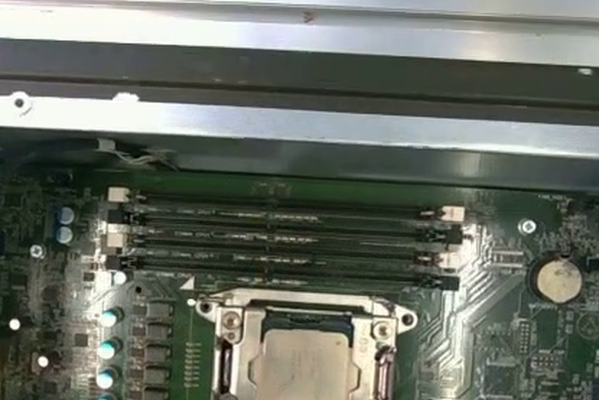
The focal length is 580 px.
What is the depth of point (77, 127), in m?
0.122
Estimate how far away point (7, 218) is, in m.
0.274
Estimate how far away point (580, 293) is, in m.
0.262
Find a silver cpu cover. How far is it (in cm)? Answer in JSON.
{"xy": [302, 357], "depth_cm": 26.1}
